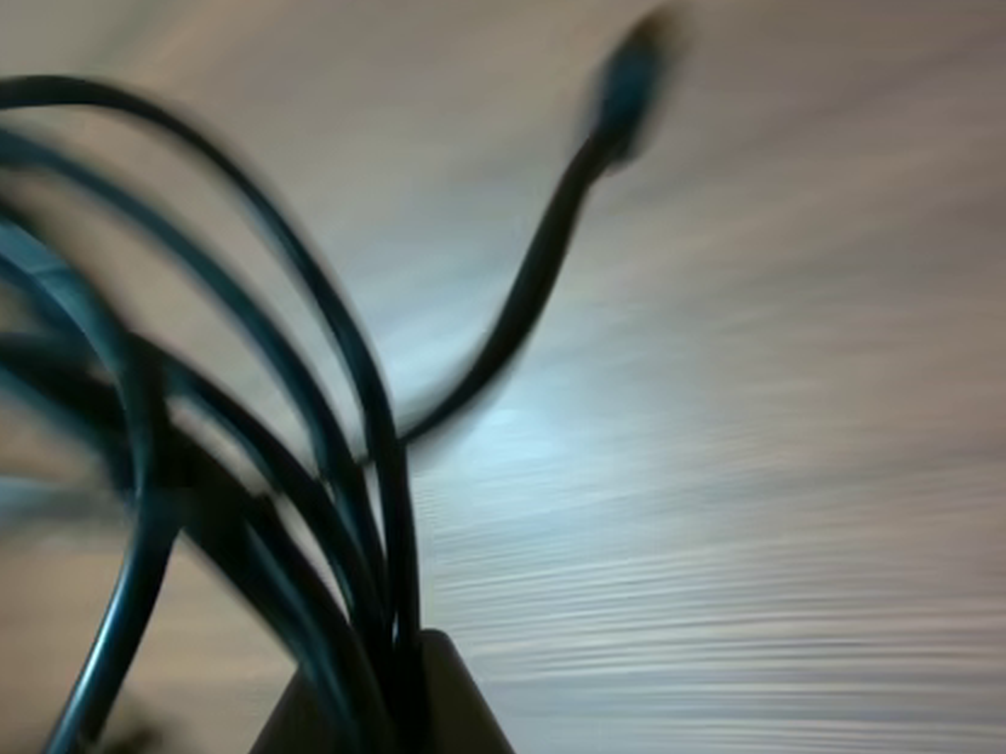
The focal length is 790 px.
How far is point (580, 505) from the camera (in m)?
0.28
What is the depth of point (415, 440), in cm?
33.6
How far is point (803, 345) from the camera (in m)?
0.23
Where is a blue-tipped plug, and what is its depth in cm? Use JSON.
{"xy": [641, 66], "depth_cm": 26.7}
